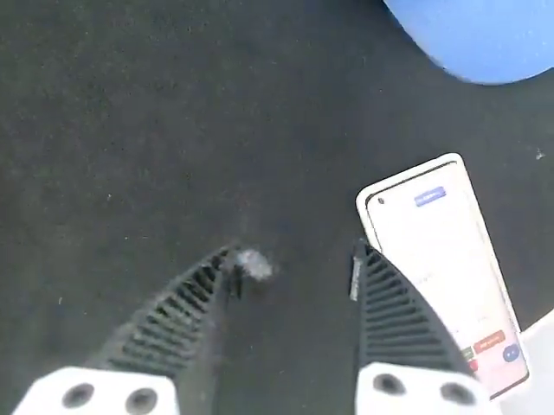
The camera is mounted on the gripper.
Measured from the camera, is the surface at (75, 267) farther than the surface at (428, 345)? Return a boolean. True
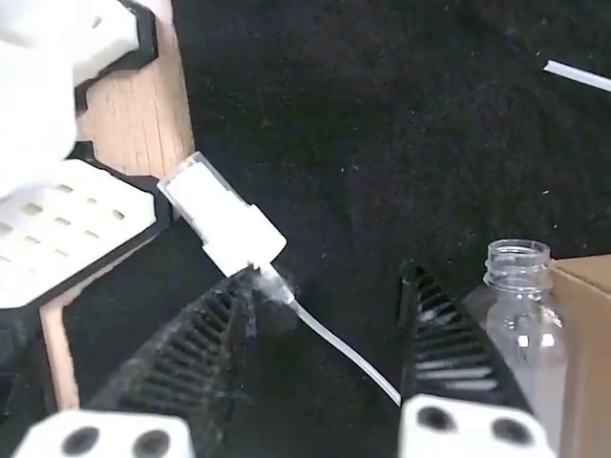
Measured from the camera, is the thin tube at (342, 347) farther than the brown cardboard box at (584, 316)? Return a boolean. True
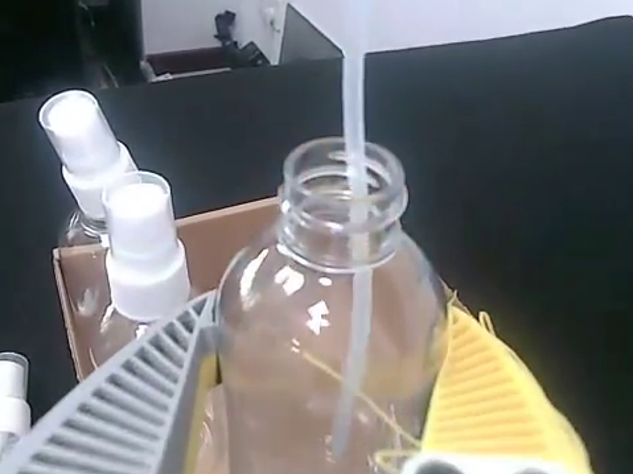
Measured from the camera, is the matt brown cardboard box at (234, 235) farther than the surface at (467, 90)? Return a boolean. False
